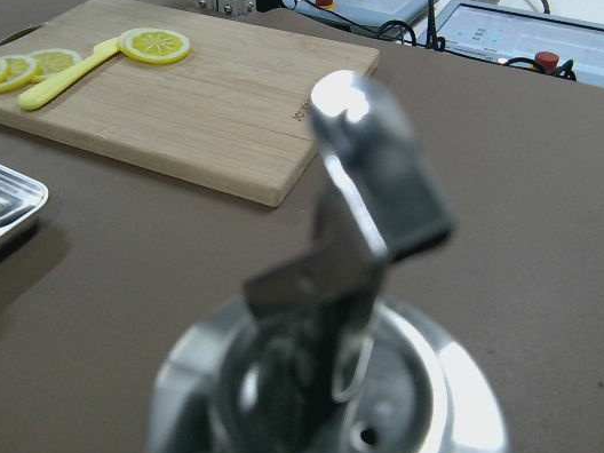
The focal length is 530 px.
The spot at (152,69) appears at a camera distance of 0.464 meters.
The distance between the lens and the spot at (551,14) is 0.897 meters.
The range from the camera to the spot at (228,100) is 0.431 meters.
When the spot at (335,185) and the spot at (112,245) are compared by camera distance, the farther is the spot at (112,245).
